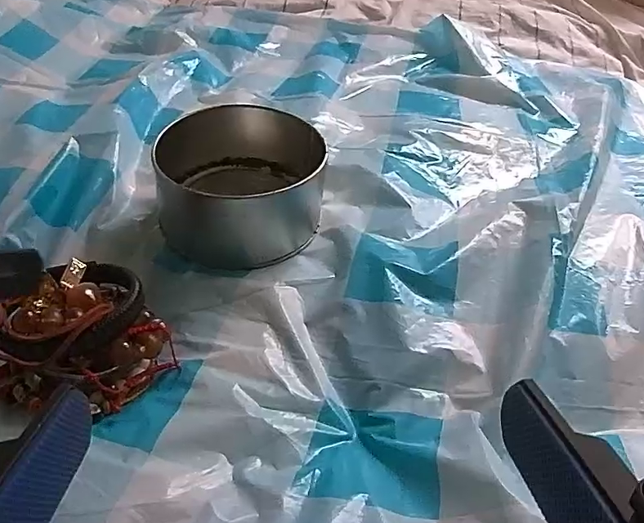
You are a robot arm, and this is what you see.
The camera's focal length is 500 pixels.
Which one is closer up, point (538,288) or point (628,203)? point (538,288)
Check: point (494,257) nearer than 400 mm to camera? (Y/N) Y
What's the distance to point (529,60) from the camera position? 527 mm
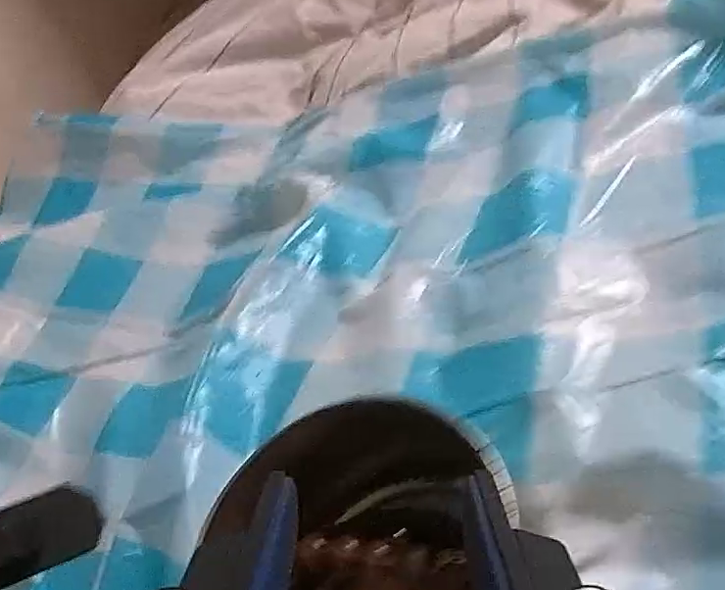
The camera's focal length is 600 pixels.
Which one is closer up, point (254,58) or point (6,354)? point (6,354)
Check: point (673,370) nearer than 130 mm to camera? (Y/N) N
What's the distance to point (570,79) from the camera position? 344 mm
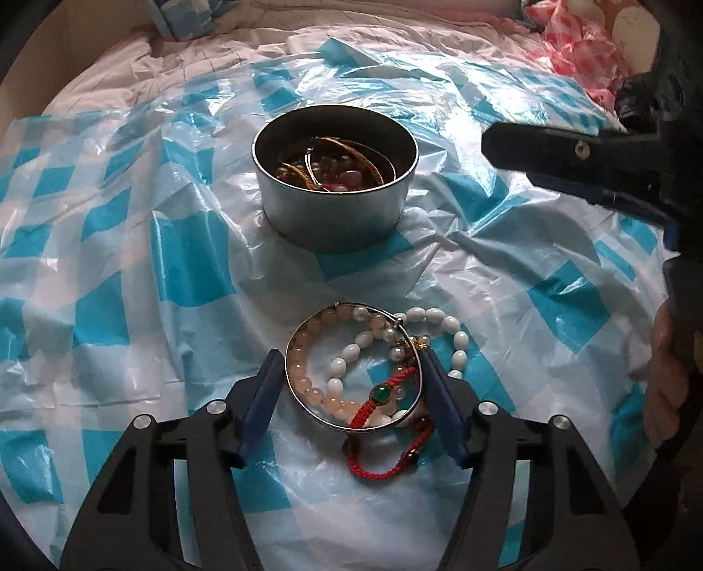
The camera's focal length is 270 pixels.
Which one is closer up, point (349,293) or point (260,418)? point (260,418)
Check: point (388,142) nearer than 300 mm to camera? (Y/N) Y
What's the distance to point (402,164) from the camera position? 158 mm
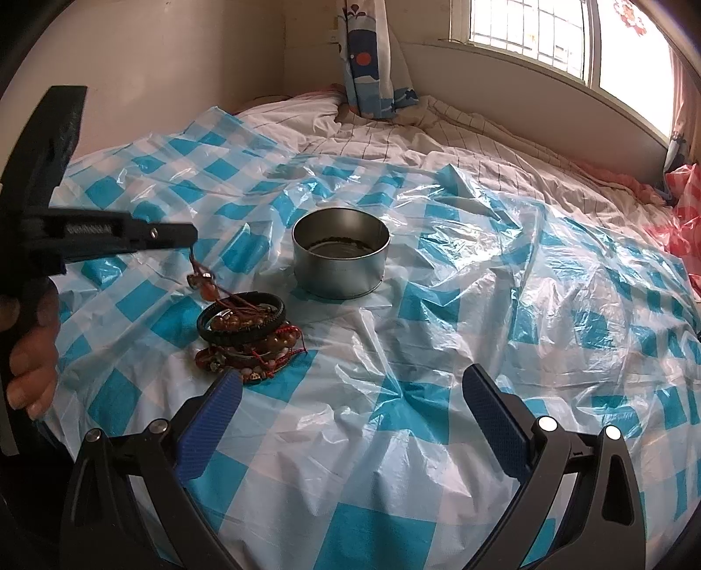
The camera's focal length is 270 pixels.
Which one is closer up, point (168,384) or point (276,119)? point (168,384)
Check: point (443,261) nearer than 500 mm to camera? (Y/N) Y
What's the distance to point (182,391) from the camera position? 164 mm
